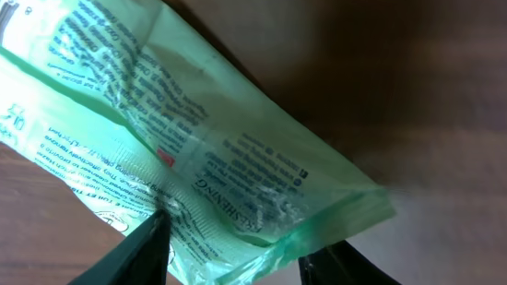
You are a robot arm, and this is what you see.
planar end effector move to the green packet located at (84, 77) (centimeters; positive means right and down):
(-4, -5)
